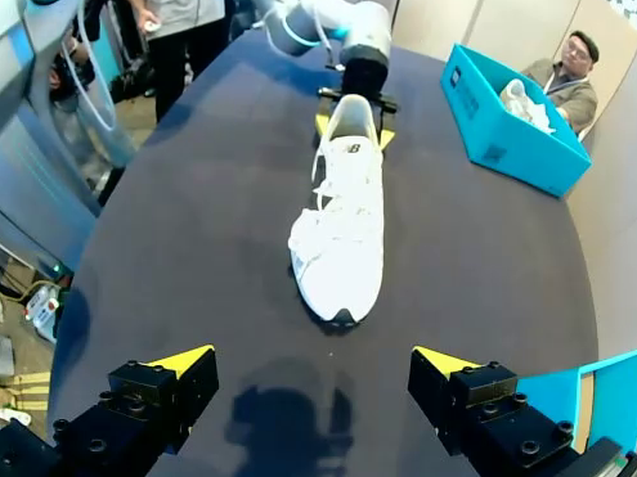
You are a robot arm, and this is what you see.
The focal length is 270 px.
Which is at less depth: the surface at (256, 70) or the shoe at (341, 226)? the shoe at (341, 226)
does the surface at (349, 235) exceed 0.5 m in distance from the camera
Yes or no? no
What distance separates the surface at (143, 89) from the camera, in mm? roughly 1751 mm
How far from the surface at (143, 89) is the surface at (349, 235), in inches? roughly 99 in
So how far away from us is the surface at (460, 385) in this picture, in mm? roughly 65 mm
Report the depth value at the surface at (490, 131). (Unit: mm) roughly 399 mm
